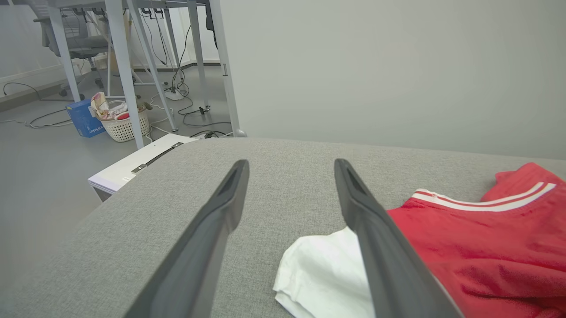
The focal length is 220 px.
dist the surface at (289,160) to the surface at (200,172) = 14 centimeters
3D distance between the surface at (259,24) and the surface at (417,108) = 45 centimeters
camera-to-surface at (417,108) distance = 54 centimeters
camera range gap the surface at (518,144) over the surface at (289,160) = 17 centimeters
viewer distance to the surface at (259,24) = 53 centimeters
estimated 3D distance, the surface at (518,144) to the surface at (281,160) = 62 centimeters
